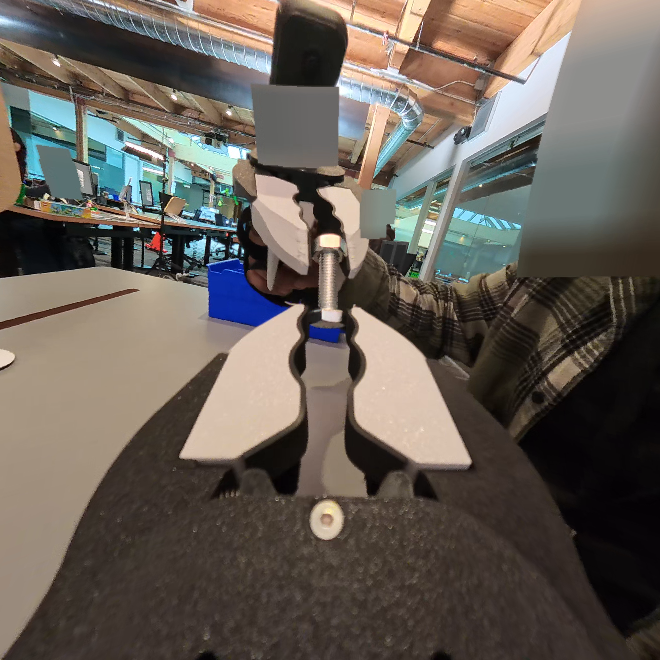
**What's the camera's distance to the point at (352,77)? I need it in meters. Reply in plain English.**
Measured from the camera, the point at (352,77) is 3.170 meters away.

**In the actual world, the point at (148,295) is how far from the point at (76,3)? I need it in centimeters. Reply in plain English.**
The real-world distance between the point at (148,295) and the point at (76,3) is approximately 471.6 centimeters.

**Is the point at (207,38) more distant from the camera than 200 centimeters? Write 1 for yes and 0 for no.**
1

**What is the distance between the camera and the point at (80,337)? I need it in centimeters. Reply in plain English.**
Relative to the camera, the point at (80,337) sits at a depth of 36.9 centimeters.

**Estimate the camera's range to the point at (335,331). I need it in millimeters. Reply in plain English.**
Looking through the camera, the point at (335,331) is about 561 millimeters away.

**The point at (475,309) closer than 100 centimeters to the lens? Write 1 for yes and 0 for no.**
1

